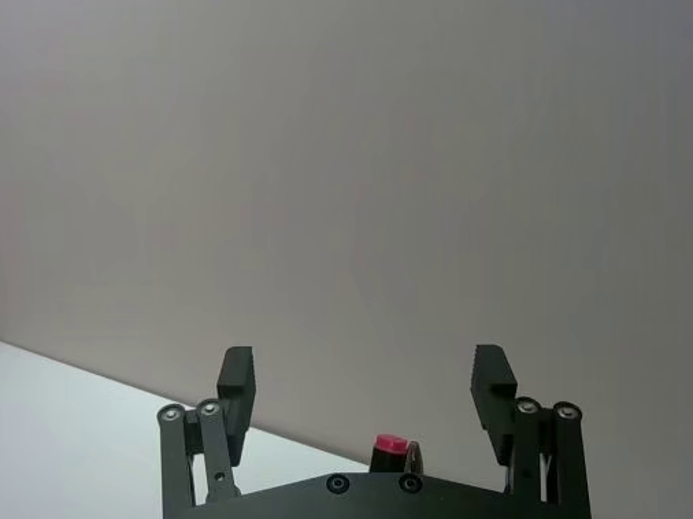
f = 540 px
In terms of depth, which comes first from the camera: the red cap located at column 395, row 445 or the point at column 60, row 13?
The red cap located at column 395, row 445
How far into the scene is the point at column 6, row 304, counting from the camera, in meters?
0.788 meters
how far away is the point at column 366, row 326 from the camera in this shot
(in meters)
0.409 meters
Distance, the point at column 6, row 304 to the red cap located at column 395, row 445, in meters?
0.781 meters
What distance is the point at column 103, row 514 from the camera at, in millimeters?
428 millimeters
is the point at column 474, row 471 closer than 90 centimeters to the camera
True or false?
True
